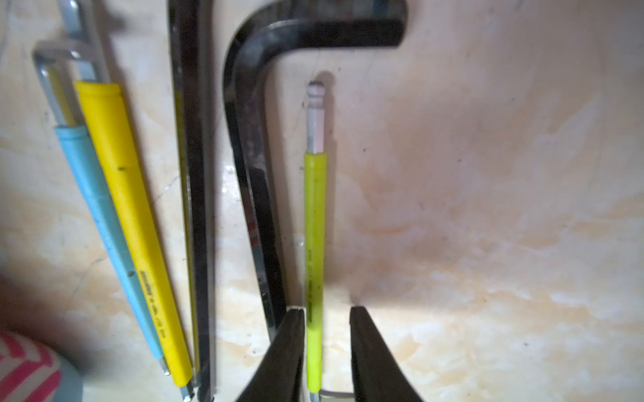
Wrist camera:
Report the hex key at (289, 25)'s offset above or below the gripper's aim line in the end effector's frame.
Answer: Move 9.9cm up.
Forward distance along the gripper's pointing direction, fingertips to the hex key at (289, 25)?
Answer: About 0.6cm along the axis.
